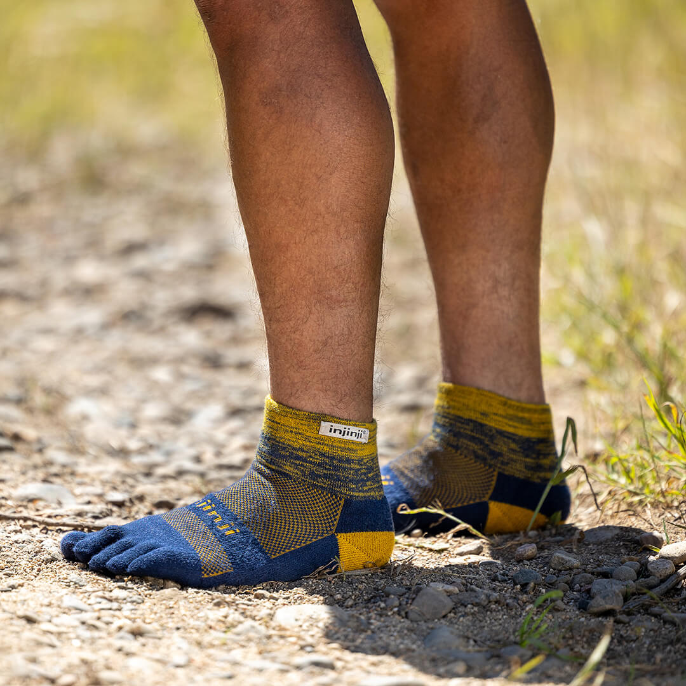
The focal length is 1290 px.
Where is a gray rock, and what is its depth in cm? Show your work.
Location: (309, 615)
Endpoints: (274, 617), (349, 614)
Apparent size = √((349 − 274)² + (617 − 614)²) = 75 px
Real size ≈ 5.7 cm
Distance = focal length × real size ÷ apparent size = 1290 × 5.7 ÷ 75 = 98.0 cm
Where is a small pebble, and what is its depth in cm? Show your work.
Location: (429, 605)
Endpoints: (408, 612), (449, 598)
Apparent size = √((449 − 408)² + (612 − 598)²) = 43 px
Real size ≈ 3.4 cm
Distance = focal length × real size ÷ apparent size = 1290 × 3.4 ÷ 43 = 102.0 cm
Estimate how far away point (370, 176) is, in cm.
101.3
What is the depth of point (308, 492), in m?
1.054
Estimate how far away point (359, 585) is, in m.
1.031
